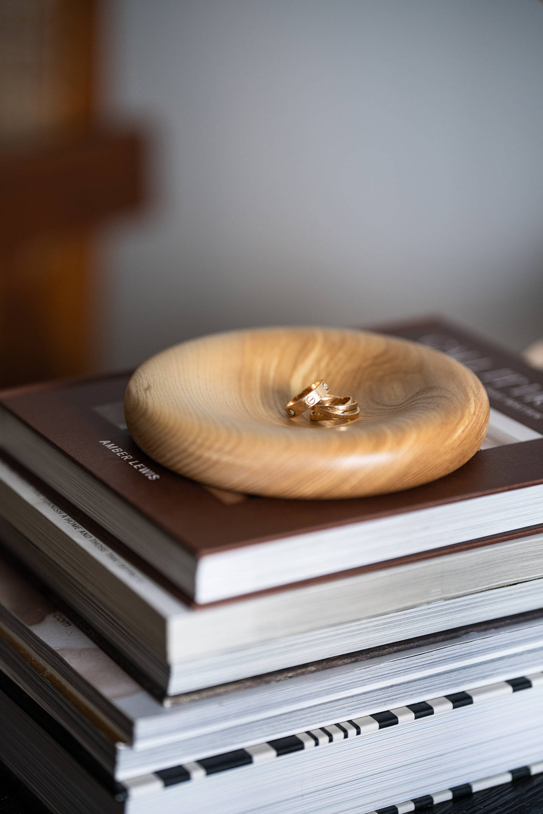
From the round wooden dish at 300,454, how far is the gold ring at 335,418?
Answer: Estimated: 6.8 cm.
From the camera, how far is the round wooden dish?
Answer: It's roughly 55.5 cm from the lens.
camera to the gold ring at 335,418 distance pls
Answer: I'd estimate 61.9 cm.
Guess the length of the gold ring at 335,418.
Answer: 2.1 cm end to end.
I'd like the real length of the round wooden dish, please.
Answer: That's around 15.6 cm.
